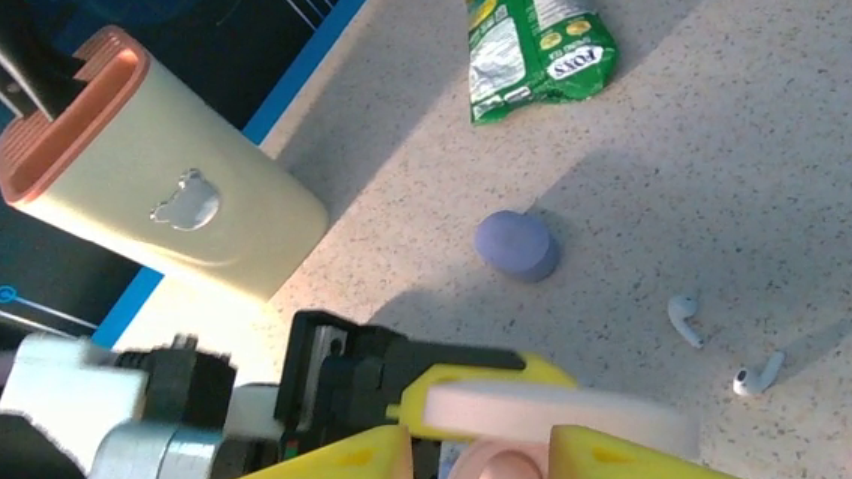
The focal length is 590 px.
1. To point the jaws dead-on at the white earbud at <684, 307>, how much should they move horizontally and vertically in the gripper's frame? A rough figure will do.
It's 12 cm right and 11 cm down.
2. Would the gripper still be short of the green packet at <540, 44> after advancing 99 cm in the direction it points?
No.
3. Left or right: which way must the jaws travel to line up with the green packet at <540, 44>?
Going by the photo, right.
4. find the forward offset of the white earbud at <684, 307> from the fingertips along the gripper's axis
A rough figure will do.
It's 22 cm.
